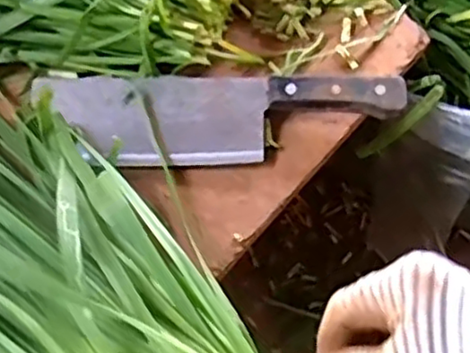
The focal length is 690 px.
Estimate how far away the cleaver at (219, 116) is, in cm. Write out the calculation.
Edge pixels: (31, 93), (408, 93)
Real size ≈ 27.1 cm
Size in pixels = 408 − 31 = 377 px
Depth = focal length × real size / size in pixels = 690 × 27.1 / 377 = 49.6 cm
